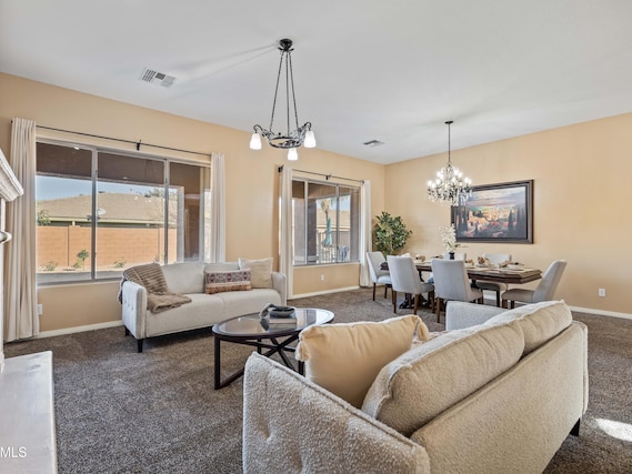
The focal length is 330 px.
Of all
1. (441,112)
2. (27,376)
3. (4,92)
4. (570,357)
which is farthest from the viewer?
(441,112)

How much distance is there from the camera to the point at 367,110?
14.8 feet

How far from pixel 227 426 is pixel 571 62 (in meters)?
4.34

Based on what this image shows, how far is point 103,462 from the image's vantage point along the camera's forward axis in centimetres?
163

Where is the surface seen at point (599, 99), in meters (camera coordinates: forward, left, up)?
(4.23, -3.45, 1.68)

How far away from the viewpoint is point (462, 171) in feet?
20.8

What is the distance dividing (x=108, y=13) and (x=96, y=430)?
295 centimetres

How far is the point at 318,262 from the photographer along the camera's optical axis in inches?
260

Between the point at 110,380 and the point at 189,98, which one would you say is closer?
the point at 110,380

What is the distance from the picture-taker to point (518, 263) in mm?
5184

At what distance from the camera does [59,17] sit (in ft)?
8.34

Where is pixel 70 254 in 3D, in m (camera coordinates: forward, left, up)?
(3.85, 2.93, -0.21)

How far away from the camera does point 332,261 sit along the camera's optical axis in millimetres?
6865

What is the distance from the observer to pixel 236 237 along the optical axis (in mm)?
5181

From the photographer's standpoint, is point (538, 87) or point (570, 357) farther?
point (538, 87)

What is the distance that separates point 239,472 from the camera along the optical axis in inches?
63.3

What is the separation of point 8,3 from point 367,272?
6326 millimetres

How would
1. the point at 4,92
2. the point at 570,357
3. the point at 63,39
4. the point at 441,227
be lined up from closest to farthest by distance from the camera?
the point at 570,357, the point at 63,39, the point at 4,92, the point at 441,227

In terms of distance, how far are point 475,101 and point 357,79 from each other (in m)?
1.67

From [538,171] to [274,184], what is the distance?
13.9 ft

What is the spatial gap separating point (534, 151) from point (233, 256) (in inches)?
200

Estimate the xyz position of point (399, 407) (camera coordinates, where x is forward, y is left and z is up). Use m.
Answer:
(0.87, -0.21, -0.44)

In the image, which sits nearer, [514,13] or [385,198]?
[514,13]
